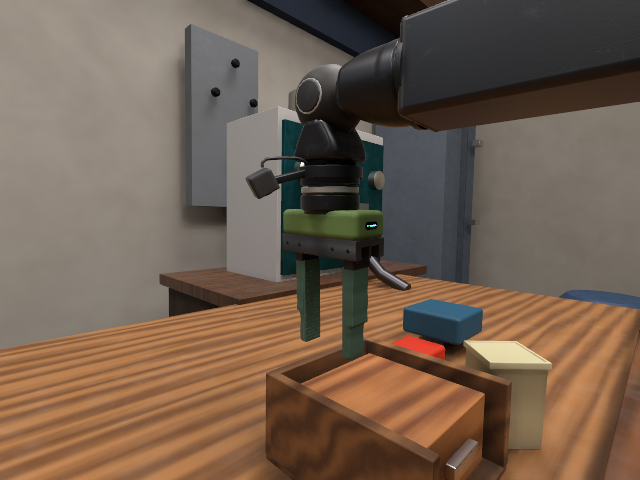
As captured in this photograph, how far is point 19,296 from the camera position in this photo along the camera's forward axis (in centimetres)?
162.8

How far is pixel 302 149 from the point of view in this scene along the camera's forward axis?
36.1 cm

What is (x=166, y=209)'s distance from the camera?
208.2 centimetres

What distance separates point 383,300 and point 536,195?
275.8 centimetres

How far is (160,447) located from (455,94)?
0.525 meters

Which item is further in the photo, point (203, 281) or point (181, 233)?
point (181, 233)

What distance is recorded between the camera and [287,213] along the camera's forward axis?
0.400 metres

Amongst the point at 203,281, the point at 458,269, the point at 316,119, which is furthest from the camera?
the point at 458,269

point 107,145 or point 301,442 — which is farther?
point 107,145

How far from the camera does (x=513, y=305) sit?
1.252 metres

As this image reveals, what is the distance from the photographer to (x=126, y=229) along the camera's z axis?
193.4 centimetres

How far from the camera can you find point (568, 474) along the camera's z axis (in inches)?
16.67

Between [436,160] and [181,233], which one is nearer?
[181,233]

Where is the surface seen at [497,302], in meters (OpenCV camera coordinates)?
(0.651, 0.229, 1.293)

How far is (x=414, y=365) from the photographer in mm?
501

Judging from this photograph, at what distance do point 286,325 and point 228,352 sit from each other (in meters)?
0.227

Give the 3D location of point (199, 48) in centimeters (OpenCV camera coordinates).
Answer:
(-67.8, -107.7, 198.2)

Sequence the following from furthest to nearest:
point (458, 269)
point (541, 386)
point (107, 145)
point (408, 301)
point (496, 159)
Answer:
point (496, 159)
point (458, 269)
point (107, 145)
point (408, 301)
point (541, 386)

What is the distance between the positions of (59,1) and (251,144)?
1163 millimetres

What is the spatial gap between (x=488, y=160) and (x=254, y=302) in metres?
3.214

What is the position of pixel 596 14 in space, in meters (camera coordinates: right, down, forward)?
(0.155, -0.126, 0.197)

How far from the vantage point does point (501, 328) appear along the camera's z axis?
38.79 inches
